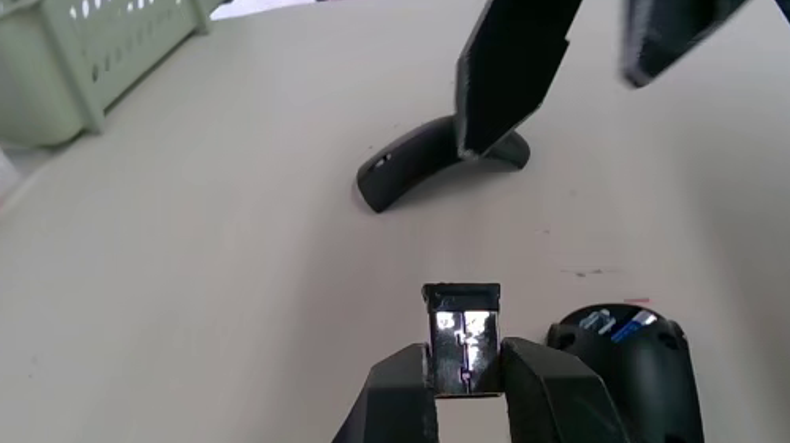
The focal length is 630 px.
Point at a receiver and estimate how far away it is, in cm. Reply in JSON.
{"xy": [464, 334], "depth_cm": 9.8}
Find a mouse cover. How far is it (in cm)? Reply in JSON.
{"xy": [432, 160], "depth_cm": 37.6}
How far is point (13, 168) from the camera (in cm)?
51.2
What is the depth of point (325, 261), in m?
0.355
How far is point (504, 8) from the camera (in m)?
0.178
